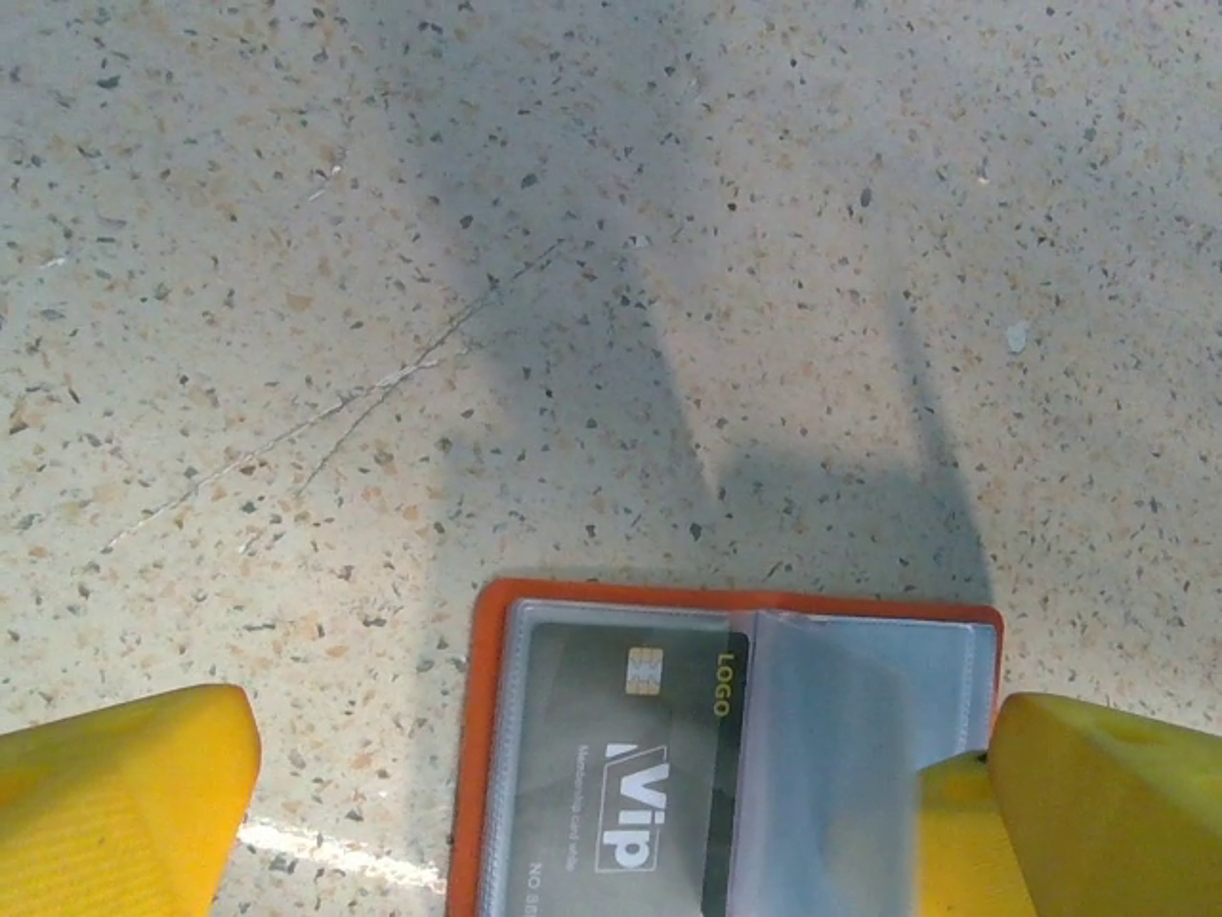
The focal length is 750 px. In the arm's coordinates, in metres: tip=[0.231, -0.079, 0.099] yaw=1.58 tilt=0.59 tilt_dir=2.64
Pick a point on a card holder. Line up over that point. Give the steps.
Card holder: pixel (493, 747)
Spot straight below the gripper: (509, 611)
Offset right in the picture ≈ -0.003 m
Offset up in the picture ≈ -0.033 m
Picture right, in the arm's axes = (cos(yaw), sin(yaw)) = (cos(1.58), sin(1.58)) = (-0.009, 1.000)
Picture up, in the arm's axes = (-sin(yaw), cos(yaw)) = (-1.000, -0.009)
Move = offset right · picture right + offset up · picture up = -0.003 · (-0.009, 1.000) + (-0.033) · (-1.000, -0.009) = (0.033, -0.003) m
Goal = tip + move = (0.231, -0.079) + (0.033, -0.003) = (0.264, -0.082) m
Distance to move = √(0.033² + (-0.003)²) = 0.033 m
Lined up before moving (within 0.02 m)? 0.033 ≥ 0.02, so no
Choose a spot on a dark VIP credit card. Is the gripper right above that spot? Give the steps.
Dark VIP credit card: pixel (631, 767)
Spot straight below the gripper: (509, 611)
Offset right in the picture ≈ 0.031 m
Offset up in the picture ≈ -0.040 m
Picture right, in the arm's axes = (cos(yaw), sin(yaw)) = (cos(1.58), sin(1.58)) = (-0.009, 1.000)
Picture up, in the arm's axes = (-sin(yaw), cos(yaw)) = (-1.000, -0.009)
Move = offset right · picture right + offset up · picture up = 0.031 · (-0.009, 1.000) + (-0.040) · (-1.000, -0.009) = (0.040, 0.031) m
Goal = tip + move = (0.231, -0.079) + (0.040, 0.031) = (0.271, -0.048) m
Distance to move = √(0.040² + 0.031²) = 0.051 m
Lined up (within 0.02 m)? 0.051 ≥ 0.02, so no
